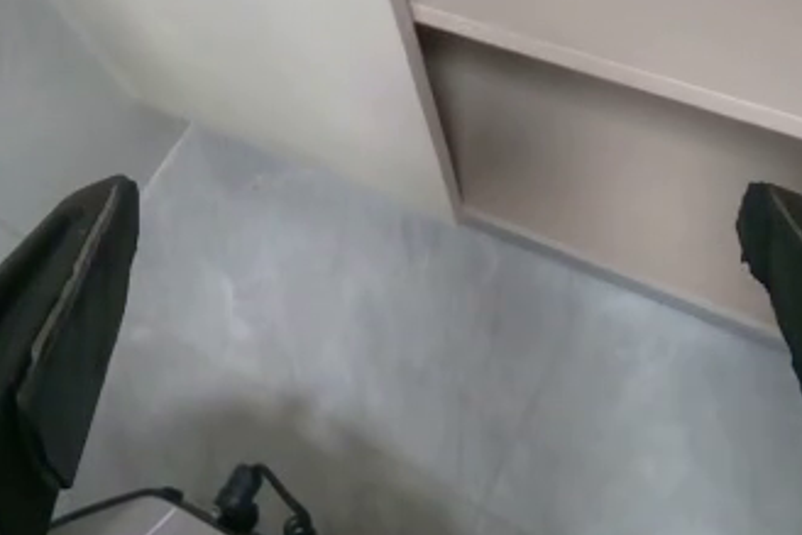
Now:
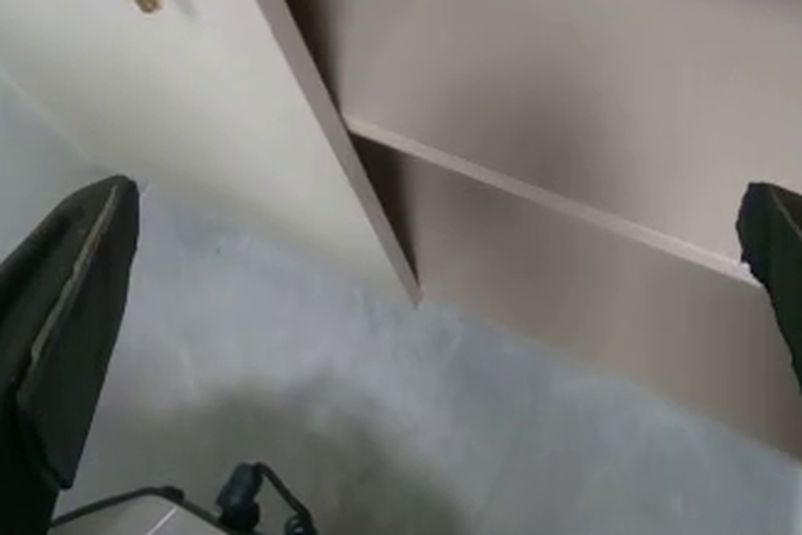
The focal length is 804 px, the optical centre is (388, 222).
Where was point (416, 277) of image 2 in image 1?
[460, 195]
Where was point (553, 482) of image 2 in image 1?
[593, 394]
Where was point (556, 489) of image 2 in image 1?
[595, 401]
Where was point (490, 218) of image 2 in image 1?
[530, 138]
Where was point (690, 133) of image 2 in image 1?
[741, 8]
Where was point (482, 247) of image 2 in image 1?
[523, 166]
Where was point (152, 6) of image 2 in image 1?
out of view
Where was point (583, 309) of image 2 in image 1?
[622, 219]
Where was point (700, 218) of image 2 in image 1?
[754, 81]
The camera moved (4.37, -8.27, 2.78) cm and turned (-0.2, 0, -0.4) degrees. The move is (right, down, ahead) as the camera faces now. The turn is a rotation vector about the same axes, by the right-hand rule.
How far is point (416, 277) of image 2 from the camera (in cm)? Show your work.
Same point in image 1: (460, 195)
Lens distortion: small
Without the rotation = (460, 195) rotated by (0.2, 0, 0.4) degrees = (460, 193)
Disparity in y = 193 - 277 = -84 px
Pixels from centre = 193 - 222 = -29 px
Depth = (focal length · move down - pixels from centre · move ahead) / disparity = (804 · (-8.27) - (-29) · 2.78) / (-84) = (-6649.08 - (-80.62)) / (-84) = -6568.46 / (-84) = 78.2 cm
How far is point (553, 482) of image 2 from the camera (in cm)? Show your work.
Same point in image 1: (593, 394)
Lens distortion: small
Without the rotation = (593, 394) rotated by (0.2, 0, 0.4) degrees = (592, 392)
Disparity in y = 392 - 482 = -90 px
Pixels from centre = 392 - 222 = 170 px
Depth = (focal length · move down - pixels from centre · move ahead) / disparity = (804 · (-8.27) - 170 · 2.78) / (-90) = (-6649.08 - 472.6) / (-90) = -7121.68 / (-90) = 79.1 cm
